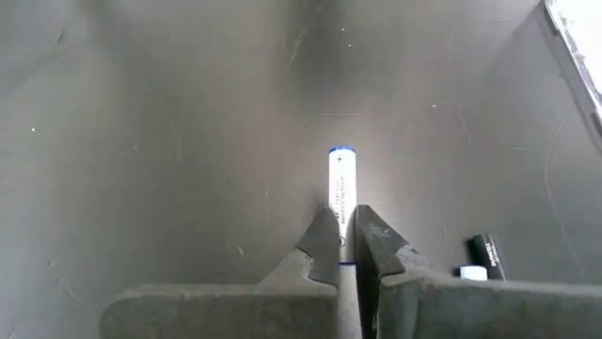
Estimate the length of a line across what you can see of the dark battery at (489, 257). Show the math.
True size ≈ 1.0 cm
Endpoints: (478, 261), (500, 254)
Apparent size = √((500 − 478)² + (261 − 254)²) = 23 px
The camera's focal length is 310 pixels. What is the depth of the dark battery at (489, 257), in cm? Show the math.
Distance from the camera = focal length × true size ÷ apparent size = 310 × 1.0 ÷ 23 = 13.5 cm
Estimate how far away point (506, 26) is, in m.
0.201
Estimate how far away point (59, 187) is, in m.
0.143
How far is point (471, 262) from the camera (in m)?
0.140
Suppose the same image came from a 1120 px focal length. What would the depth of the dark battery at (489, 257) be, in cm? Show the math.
Distance from the camera = focal length × true size ÷ apparent size = 1120 × 1.0 ÷ 23 = 48.7 cm
